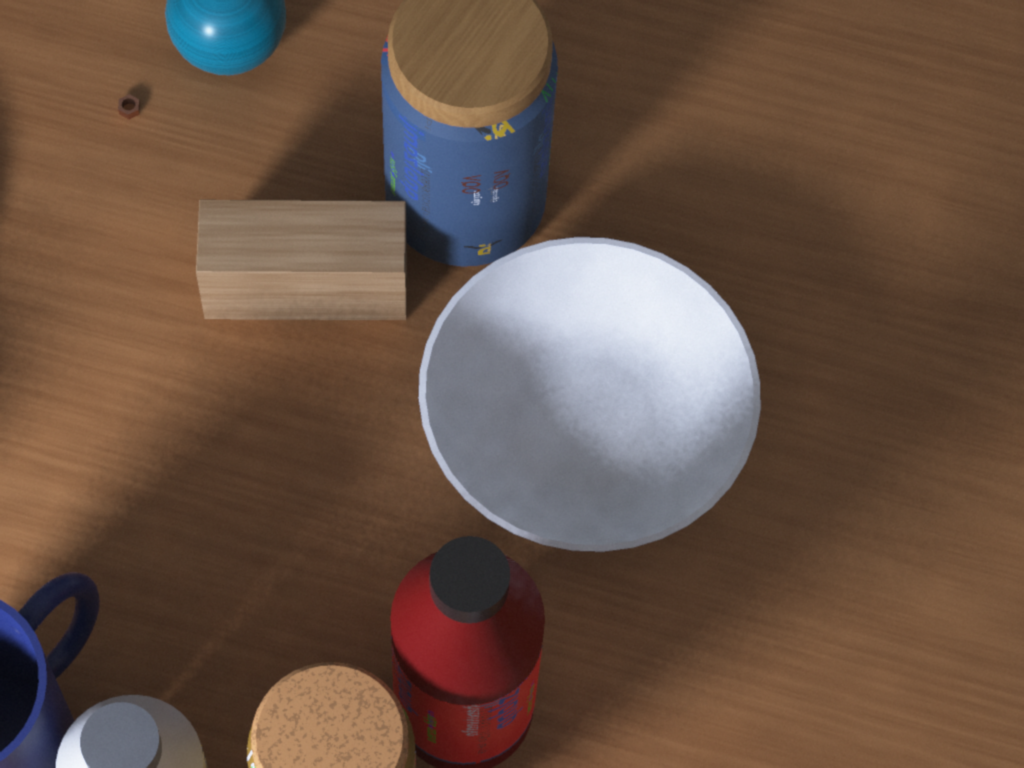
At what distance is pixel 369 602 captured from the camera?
1132mm

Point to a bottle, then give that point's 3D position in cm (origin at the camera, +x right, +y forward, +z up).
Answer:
(467, 653), at (-1.7, 97.9, -10.2)

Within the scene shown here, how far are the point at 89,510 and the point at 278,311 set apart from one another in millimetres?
125

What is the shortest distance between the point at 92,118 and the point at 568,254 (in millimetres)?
242

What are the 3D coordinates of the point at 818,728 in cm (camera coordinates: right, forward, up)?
(13.3, 111.5, -14.9)

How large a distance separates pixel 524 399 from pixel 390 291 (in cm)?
7.8

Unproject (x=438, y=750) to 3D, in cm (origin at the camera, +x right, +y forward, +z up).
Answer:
(-3.1, 107.6, -15.3)

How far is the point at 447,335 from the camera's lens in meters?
1.15

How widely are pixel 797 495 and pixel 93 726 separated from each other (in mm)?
347

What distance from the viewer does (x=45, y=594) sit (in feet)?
3.37

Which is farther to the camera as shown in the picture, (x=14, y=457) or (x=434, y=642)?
(x=14, y=457)

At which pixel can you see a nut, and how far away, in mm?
(126,101), 1225 mm

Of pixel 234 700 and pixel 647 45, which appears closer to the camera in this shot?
pixel 234 700

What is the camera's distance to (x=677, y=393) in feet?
3.83

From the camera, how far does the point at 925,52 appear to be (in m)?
1.25

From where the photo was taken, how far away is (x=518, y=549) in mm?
1144

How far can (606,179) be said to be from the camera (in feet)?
4.00

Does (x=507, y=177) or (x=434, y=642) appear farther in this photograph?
(x=507, y=177)

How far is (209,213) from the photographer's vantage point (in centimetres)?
115.0
